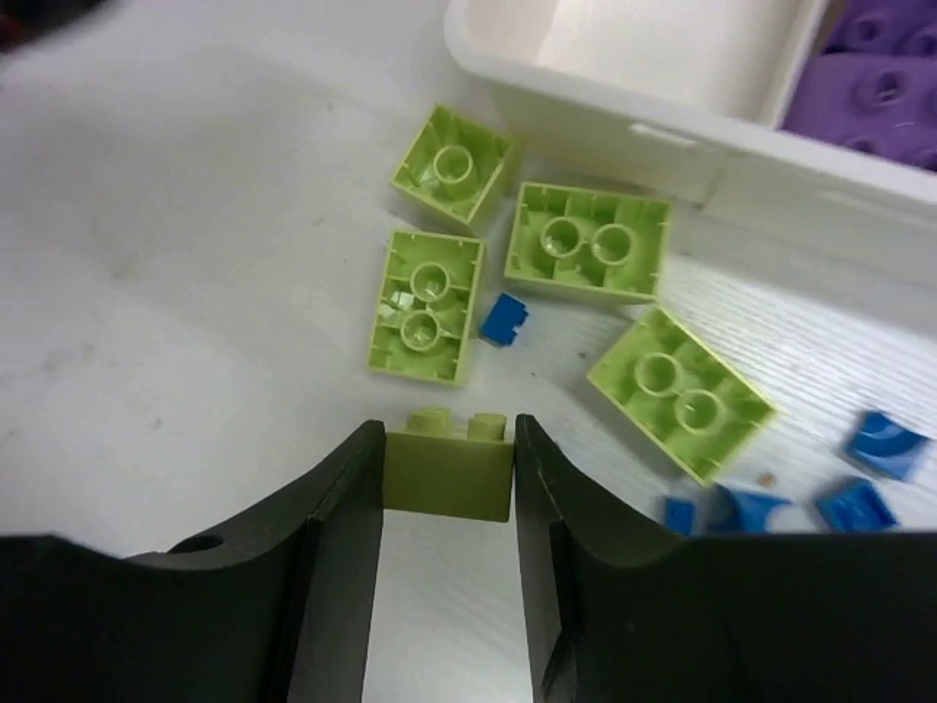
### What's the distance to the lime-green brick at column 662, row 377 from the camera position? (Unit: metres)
0.173 metres

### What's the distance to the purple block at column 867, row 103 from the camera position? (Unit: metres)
0.141 metres

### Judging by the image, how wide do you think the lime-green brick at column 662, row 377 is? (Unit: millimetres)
30 millimetres

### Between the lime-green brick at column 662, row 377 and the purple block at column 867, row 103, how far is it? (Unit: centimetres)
8.6 centimetres

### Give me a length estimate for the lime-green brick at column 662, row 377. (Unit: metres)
0.046 metres

